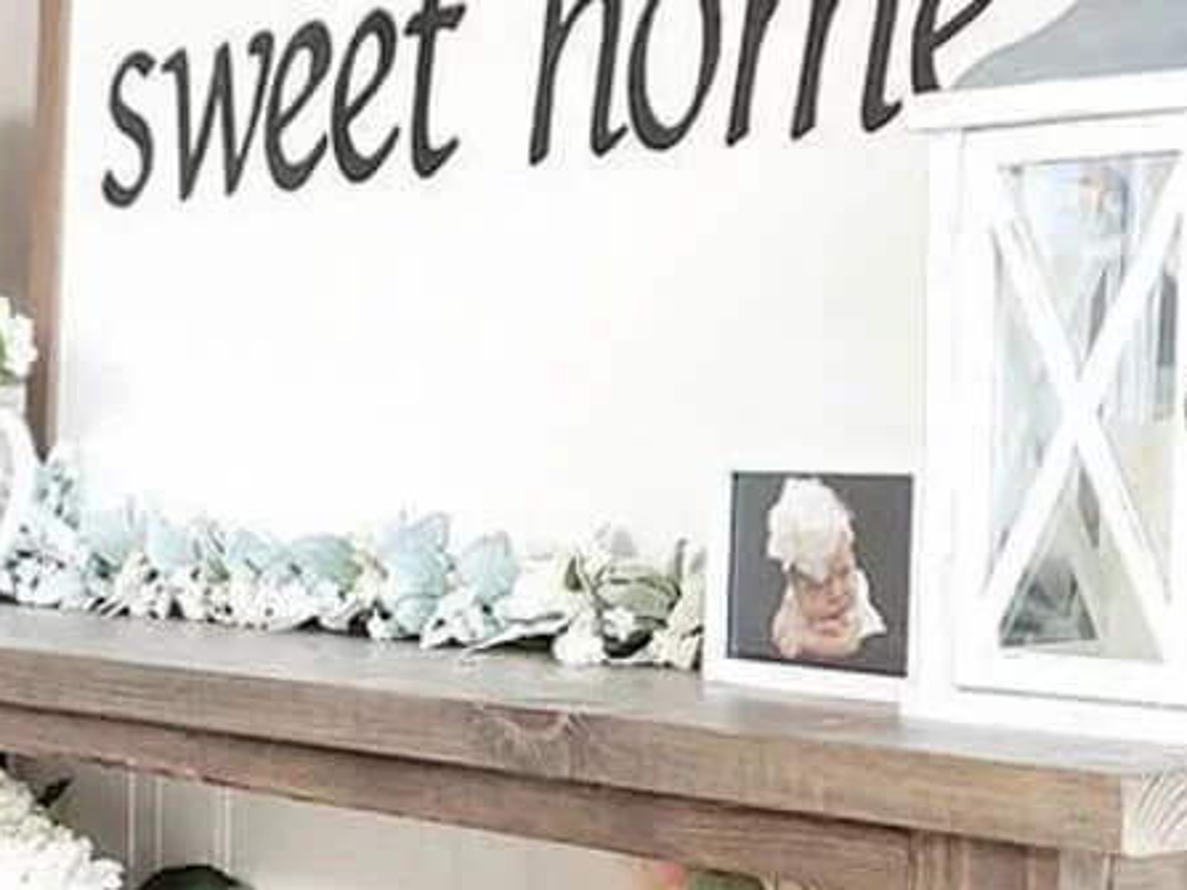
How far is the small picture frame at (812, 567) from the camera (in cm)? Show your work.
Edge pixels: (810, 470), (810, 691)
Physical span ≈ 11.9 cm
Span in the image = 691 - 470 = 221 px
Focal length ≈ 2580 px
Distance from the camera = focal length * physical span / span in the image = 2580 * 11.9 / 221 = 138.9 cm
